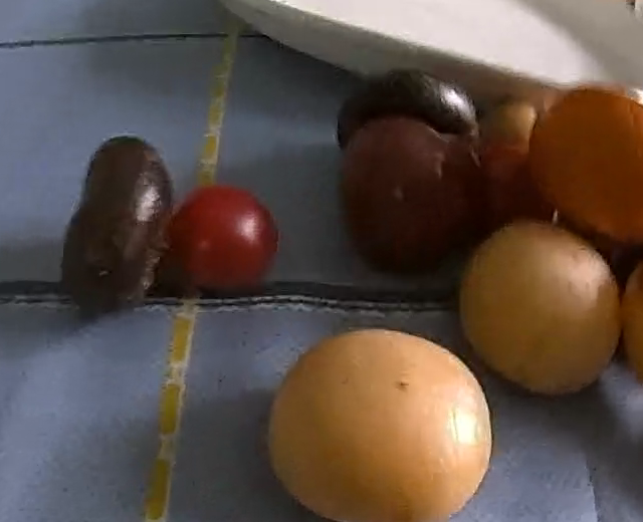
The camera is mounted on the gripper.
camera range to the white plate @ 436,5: 33 centimeters.
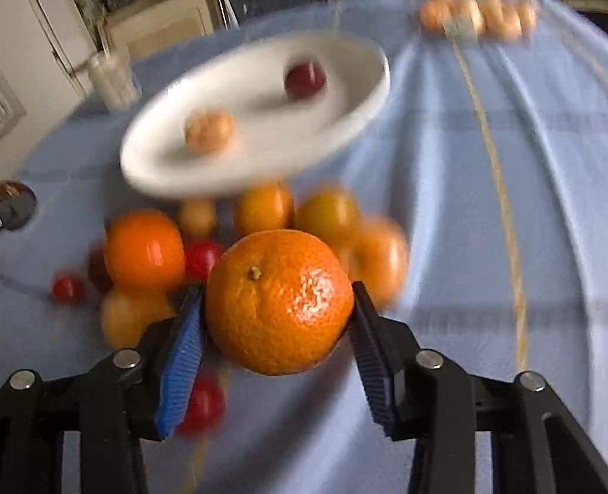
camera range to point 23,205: 20 centimeters.
